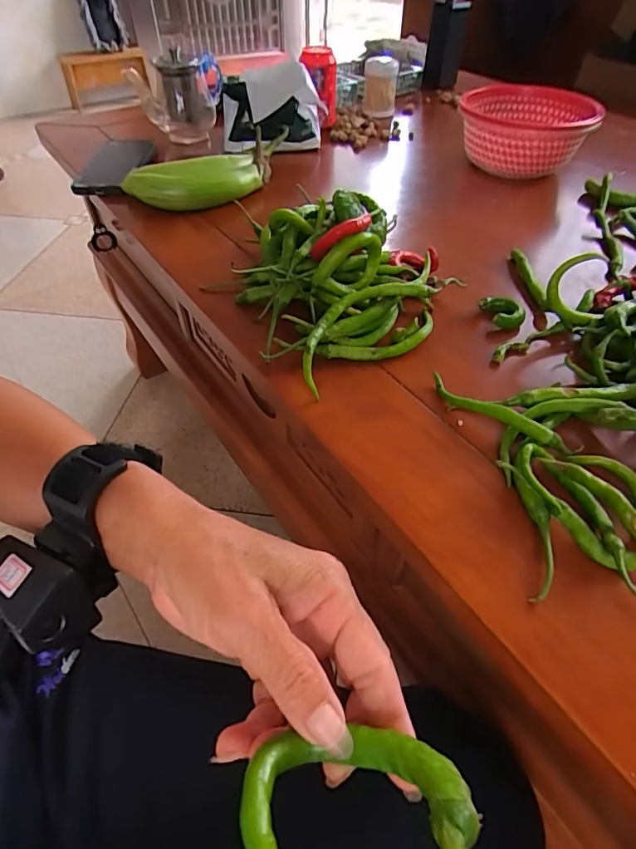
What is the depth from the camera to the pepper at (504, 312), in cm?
43.0
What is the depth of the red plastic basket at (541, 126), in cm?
66.3
